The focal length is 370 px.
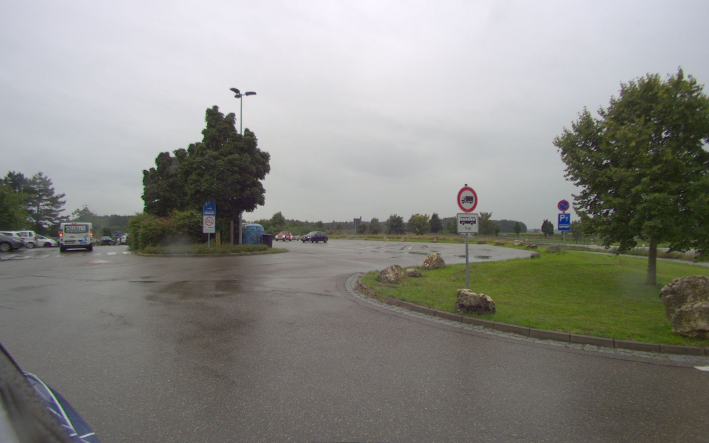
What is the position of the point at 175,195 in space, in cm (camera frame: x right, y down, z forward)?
(-1321, -183, 2812)

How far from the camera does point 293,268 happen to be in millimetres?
13563

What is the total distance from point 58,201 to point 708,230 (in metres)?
80.7

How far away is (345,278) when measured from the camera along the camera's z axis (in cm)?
1075

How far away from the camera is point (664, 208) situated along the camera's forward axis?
8.59 metres

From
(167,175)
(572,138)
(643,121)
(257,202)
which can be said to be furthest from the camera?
(167,175)

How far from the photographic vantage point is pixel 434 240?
5287cm

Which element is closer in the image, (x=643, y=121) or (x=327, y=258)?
(x=643, y=121)

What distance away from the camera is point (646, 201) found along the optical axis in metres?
9.04

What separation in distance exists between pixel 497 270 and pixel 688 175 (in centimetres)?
525

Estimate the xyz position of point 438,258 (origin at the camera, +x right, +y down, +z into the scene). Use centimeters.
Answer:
(300, 123, 1232)

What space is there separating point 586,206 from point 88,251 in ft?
97.4

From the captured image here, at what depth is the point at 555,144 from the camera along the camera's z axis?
461 inches

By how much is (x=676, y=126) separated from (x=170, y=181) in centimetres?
2851

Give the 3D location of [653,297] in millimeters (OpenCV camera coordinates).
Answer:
(7257, 1785, 8790)

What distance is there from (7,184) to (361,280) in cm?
7452

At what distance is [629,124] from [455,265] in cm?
689

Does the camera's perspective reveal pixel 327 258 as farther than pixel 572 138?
Yes

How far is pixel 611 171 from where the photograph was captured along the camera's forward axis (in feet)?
30.3

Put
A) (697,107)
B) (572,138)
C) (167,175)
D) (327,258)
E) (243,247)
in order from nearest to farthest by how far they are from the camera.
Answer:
(697,107) → (572,138) → (327,258) → (243,247) → (167,175)

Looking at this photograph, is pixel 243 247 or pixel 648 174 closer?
pixel 648 174

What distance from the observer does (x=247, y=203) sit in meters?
20.1

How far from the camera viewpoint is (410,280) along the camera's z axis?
10.5 metres
